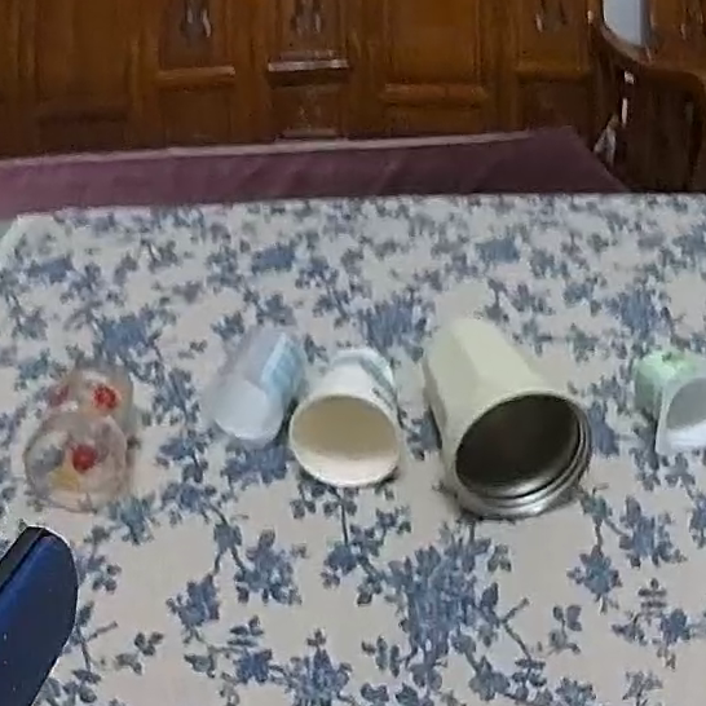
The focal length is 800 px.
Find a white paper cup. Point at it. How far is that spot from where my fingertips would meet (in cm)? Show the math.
Where the fingertips would meet: at (399, 512), depth ≈ 13.1 cm
White paper cup: at (347, 420), depth ≈ 50.0 cm
Forward = object depth − fingertip depth = 50.0 − 13.1 = 36.9 cm
Right of the fingertips ≈ -3.4 cm
Down from the fingertips ≈ 3.8 cm
Straight-line distance = √(forward² + right² + down²) = √(36.9² + (-3.4)² + 3.8²) = 37.3 cm
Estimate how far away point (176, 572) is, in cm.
43.9
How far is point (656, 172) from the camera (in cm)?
124.2
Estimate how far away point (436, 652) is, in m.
0.40
